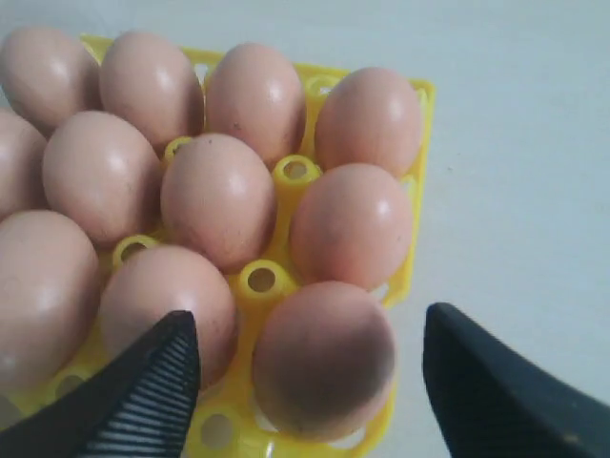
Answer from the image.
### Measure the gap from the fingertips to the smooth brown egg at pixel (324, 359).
0.8 cm in a straight line.

